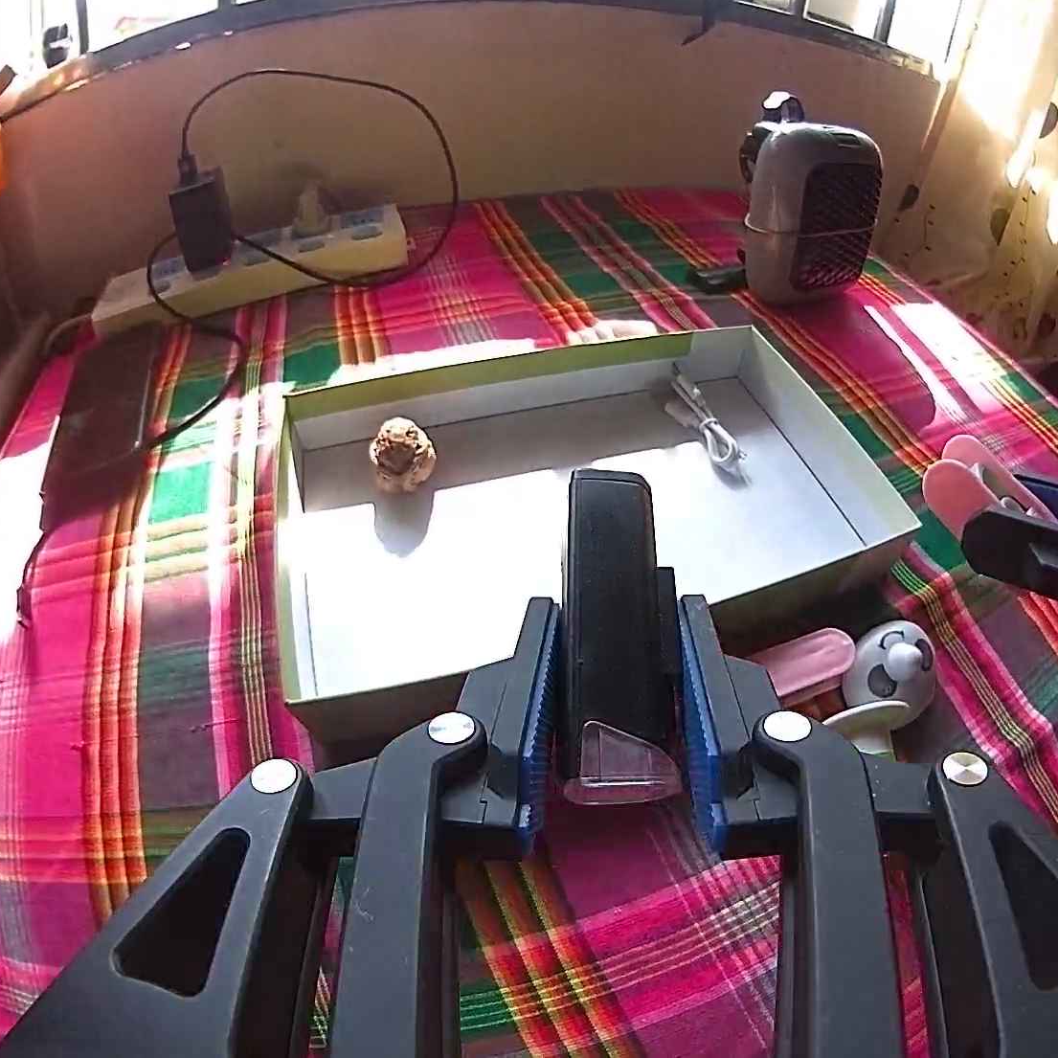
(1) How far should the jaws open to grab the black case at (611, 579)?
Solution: Approximately 0.019 meters
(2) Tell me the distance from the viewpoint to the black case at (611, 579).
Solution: Approximately 0.110 meters
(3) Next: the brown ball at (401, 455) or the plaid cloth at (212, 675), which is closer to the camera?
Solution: The plaid cloth
